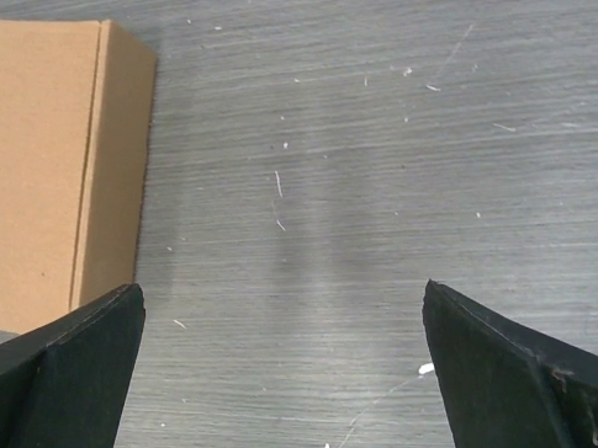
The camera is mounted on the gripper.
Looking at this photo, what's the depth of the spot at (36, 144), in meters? The depth is 0.271 m.
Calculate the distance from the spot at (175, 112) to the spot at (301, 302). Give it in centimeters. 15.1 cm or so.
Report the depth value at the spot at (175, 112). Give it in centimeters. Its depth is about 32.3 cm.
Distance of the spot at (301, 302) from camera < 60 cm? Yes.
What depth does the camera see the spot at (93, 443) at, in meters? Roughly 0.110 m from the viewpoint.
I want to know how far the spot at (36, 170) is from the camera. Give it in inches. About 10.6 in.
